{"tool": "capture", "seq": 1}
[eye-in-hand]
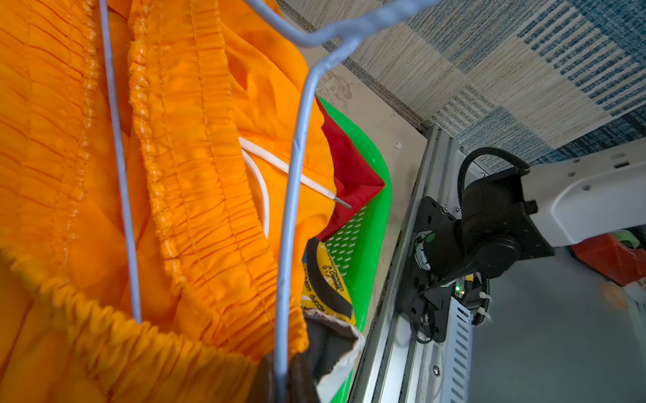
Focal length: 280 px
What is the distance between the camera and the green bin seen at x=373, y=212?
26.7 cm

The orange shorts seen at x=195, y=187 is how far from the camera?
11.4 cm

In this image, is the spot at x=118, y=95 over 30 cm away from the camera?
no

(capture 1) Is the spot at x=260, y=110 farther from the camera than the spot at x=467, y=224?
no

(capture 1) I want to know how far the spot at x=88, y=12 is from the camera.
12.7 cm

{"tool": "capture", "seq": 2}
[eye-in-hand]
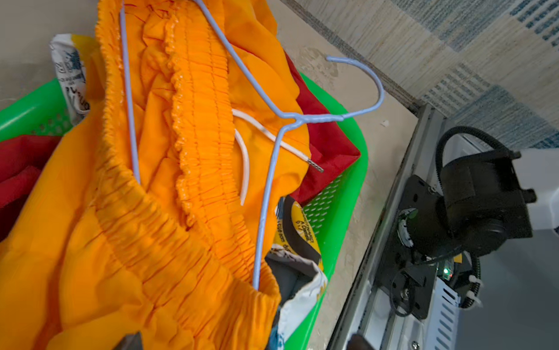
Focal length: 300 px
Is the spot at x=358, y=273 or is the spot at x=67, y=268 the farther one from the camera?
the spot at x=358, y=273

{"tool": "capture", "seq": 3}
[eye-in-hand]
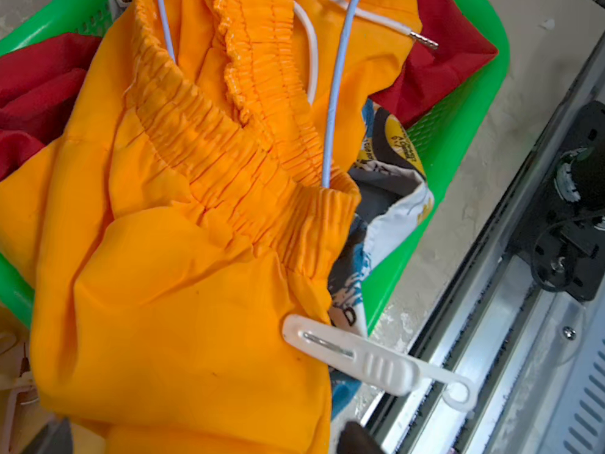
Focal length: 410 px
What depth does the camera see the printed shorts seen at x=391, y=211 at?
22.1 cm

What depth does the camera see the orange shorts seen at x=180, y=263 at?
17.2 cm

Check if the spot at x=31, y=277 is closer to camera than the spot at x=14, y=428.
yes

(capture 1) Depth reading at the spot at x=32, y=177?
9.2 cm

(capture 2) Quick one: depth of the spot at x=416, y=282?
38.2 cm

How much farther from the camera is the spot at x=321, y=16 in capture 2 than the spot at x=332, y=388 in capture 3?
39.2 cm

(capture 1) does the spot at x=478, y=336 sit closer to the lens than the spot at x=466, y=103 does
yes

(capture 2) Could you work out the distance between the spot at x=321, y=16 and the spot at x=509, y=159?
42.5 cm

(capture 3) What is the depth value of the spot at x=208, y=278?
17.6 cm

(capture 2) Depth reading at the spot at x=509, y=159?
31.9 cm

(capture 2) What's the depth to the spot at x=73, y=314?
13.9 cm

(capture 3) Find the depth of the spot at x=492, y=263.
38.1 cm

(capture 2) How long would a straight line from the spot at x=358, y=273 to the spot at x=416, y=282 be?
6.6 cm

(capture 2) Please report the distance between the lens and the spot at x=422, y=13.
53.0 cm

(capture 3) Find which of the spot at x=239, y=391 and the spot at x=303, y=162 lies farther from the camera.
the spot at x=303, y=162

